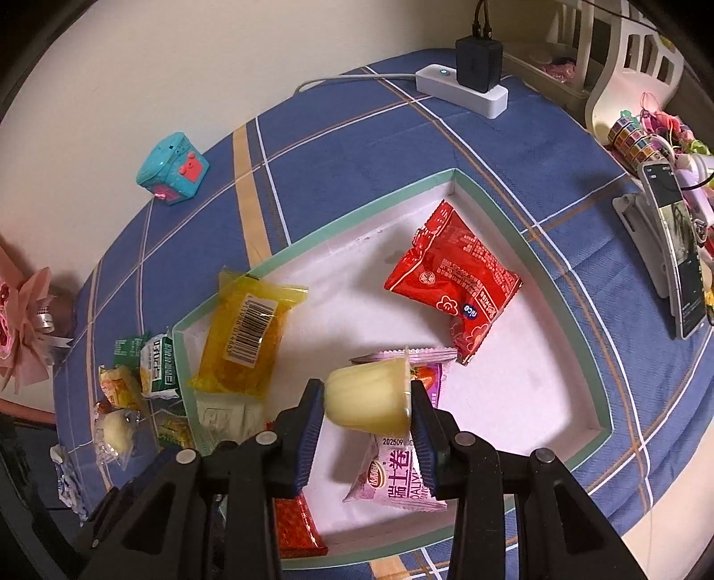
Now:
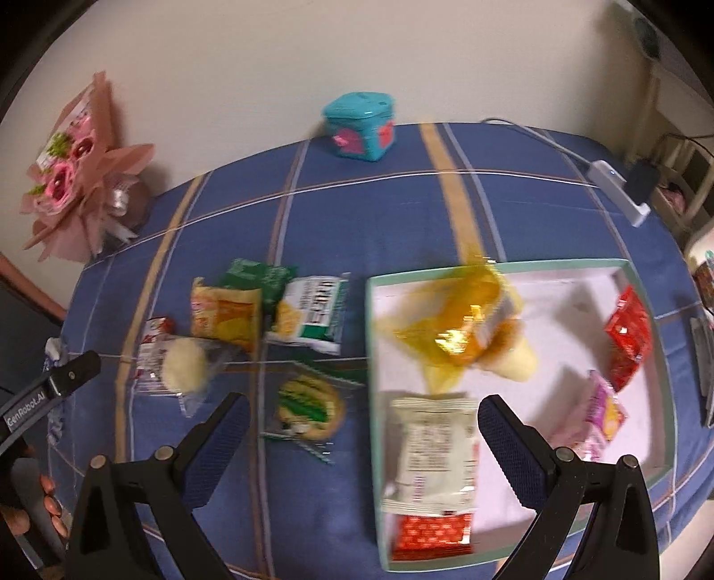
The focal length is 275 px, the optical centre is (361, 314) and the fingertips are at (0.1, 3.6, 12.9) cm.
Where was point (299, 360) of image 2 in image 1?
[164, 408]
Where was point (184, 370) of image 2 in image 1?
[113, 438]
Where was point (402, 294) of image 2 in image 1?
[203, 329]
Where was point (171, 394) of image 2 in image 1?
[114, 457]
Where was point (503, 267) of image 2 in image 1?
[270, 264]
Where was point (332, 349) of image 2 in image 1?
[172, 394]
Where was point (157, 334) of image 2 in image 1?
[98, 417]
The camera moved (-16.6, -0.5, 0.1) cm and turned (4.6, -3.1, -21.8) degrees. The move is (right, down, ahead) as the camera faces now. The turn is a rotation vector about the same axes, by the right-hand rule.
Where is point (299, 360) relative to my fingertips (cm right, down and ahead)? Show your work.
Same point in image 1: (164, 408)
Lens distortion: too large to triangulate
Depth by eye ≈ 23.2 cm
Right of the camera ≈ -5.4 cm
Down from the camera ≈ 4.0 cm
Offset = (right, down, depth) - fingertips = (-5.4, 4.0, 23.2) - (0.1, 3.6, 12.9) = (-5.5, 0.4, 10.3) cm
If I closed now, would that point be between the fingertips? no
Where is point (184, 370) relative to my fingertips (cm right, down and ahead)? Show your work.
Same point in image 1: (113, 438)
Lens distortion: too large to triangulate
Depth by eye ≈ 20.7 cm
Right of the camera ≈ -16.0 cm
Down from the camera ≈ 5.0 cm
Offset = (right, down, depth) - fingertips = (-16.0, 5.0, 20.7) - (0.1, 3.6, 12.9) = (-16.1, 1.4, 7.8) cm
If I closed now, would that point be between the fingertips? no
